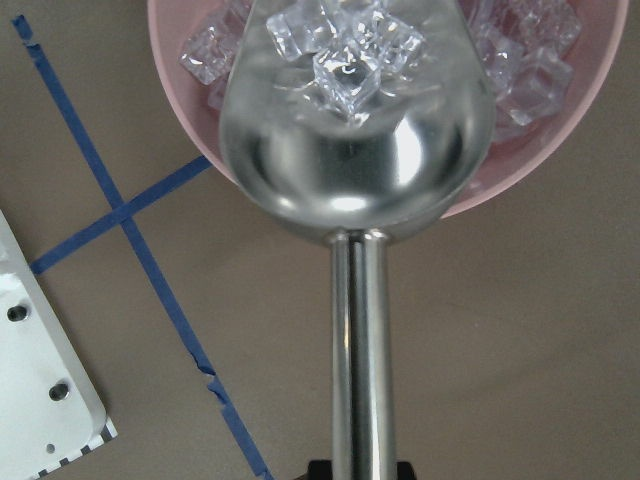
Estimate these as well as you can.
Q: Which has more distance from the camera: point <604, 216> or point <43, 396>?
A: Point <43, 396>.
Q: Is point <23, 56> nearer the camera than point <359, 118> is? True or false?
A: False.
Q: Which one is less deep in the scene, point <203, 93> or point <106, 95>?
A: Point <203, 93>.
Q: How far do you reckon point <574, 258> is from point <23, 56>?
A: ~389mm.
Q: Point <203, 93> is how far from point <106, 95>?
A: ~126mm.
Q: Could you check if point <574, 258> is closer to the camera than 140mm? True or false?
A: False.
Q: What distance separates point <359, 118> from point <604, 216>?
A: ~215mm.
